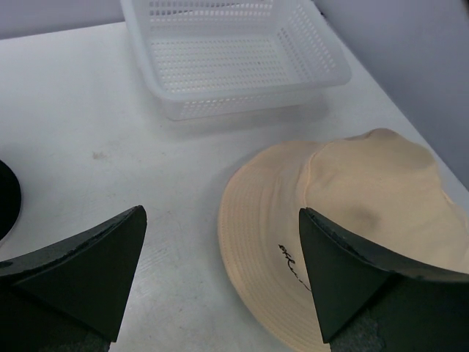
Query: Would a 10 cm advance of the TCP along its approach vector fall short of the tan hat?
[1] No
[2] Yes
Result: [1]
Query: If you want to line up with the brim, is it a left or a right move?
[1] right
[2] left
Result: [1]
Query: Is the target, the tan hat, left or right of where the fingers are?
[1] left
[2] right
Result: [2]
